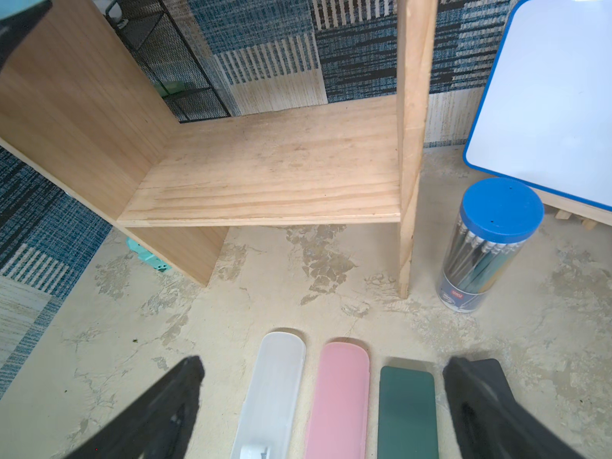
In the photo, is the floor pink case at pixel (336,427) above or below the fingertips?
Below
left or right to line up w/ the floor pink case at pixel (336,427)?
Right
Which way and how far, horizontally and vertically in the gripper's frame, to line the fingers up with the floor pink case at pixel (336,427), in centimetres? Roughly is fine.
Right: 2 cm; down: 30 cm
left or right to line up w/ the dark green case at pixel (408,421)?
Right
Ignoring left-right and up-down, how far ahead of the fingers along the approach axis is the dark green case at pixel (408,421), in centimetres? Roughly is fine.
~13 cm
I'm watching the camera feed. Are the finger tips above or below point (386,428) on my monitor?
Above
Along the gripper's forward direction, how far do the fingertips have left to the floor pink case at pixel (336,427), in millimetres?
~139 mm
